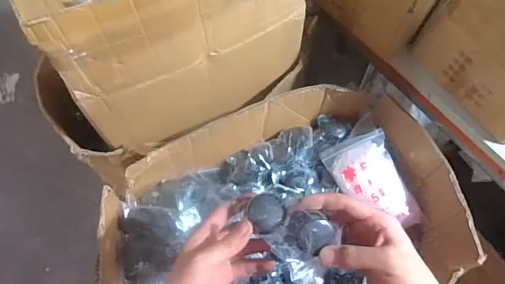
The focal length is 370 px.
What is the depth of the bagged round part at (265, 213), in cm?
42.7
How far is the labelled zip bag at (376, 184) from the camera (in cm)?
75.4
